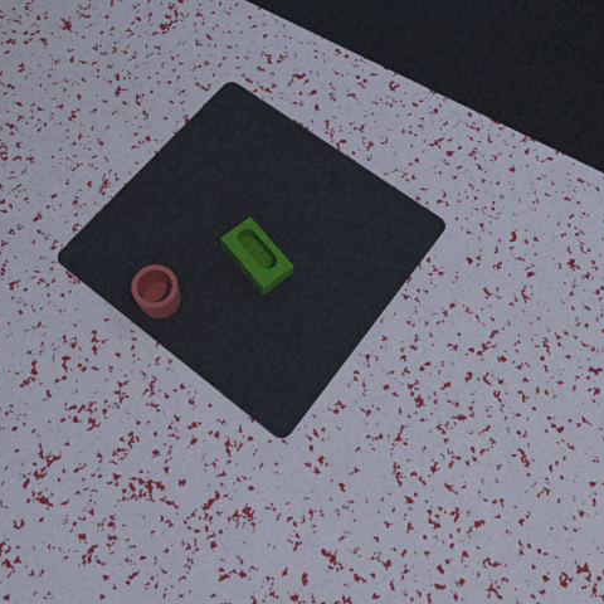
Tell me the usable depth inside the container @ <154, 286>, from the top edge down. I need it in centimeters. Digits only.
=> 3
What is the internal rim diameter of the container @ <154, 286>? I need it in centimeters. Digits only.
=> 3
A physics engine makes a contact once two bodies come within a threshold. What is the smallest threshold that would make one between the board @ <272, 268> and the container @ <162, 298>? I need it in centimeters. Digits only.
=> 5
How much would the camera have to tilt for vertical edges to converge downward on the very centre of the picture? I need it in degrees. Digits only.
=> 20
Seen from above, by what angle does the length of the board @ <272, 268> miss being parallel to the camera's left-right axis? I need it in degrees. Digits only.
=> 50
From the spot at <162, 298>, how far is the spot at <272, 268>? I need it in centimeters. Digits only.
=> 10
